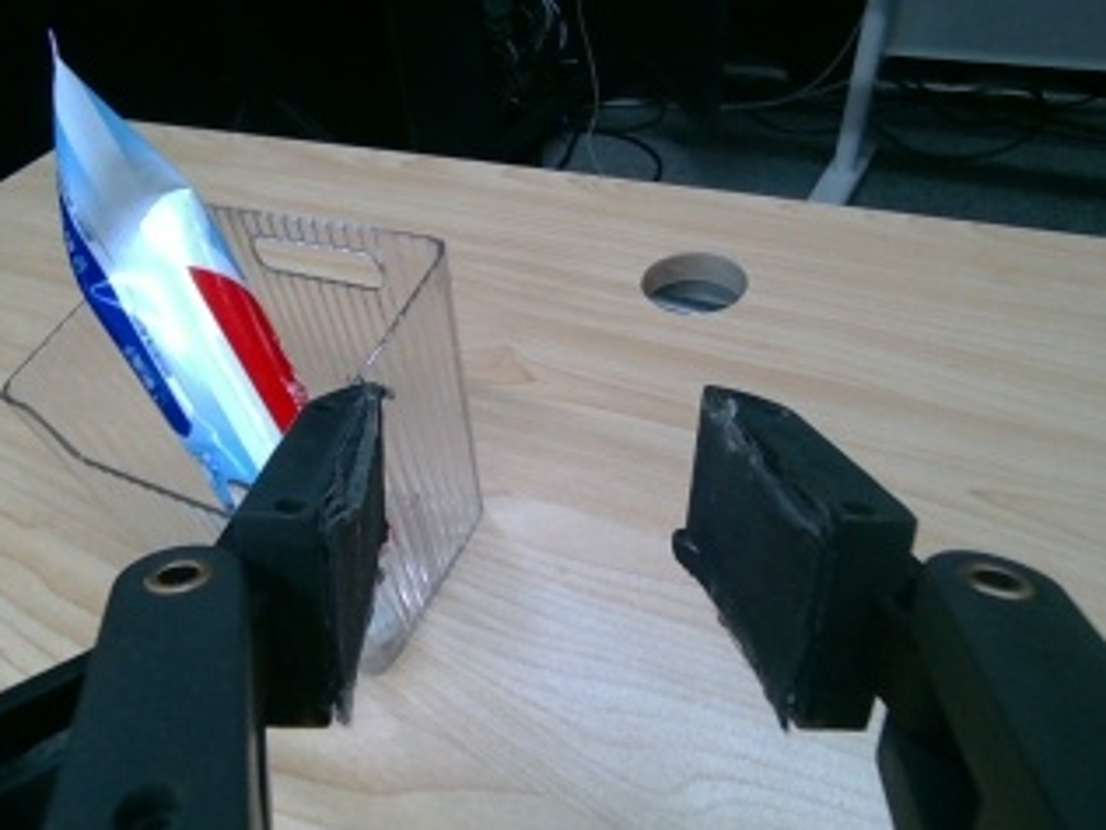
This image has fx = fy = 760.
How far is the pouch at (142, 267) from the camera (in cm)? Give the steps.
Physical span ≈ 4.4 cm
Opposite edges: (87, 301), (214, 226)
Span in pixels = √((214 − 87)² + (301 − 226)²) = 147 px
Distance from the camera = focal length × physical span / span in pixels = 760 × 4.4 / 147 = 22.7 cm
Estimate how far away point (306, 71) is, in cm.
156.3
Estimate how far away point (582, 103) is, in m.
1.893
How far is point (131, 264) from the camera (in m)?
0.224
